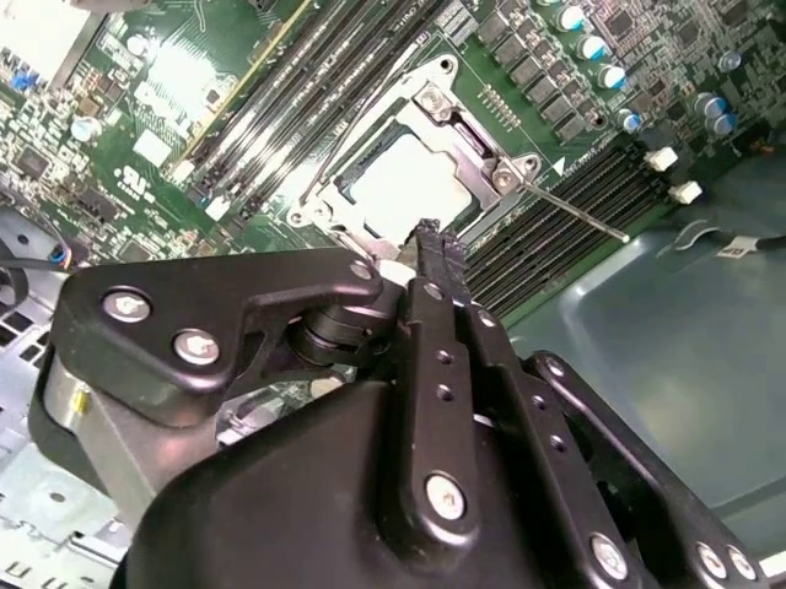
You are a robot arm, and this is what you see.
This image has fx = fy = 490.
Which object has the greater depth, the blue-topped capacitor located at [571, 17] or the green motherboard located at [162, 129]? green motherboard
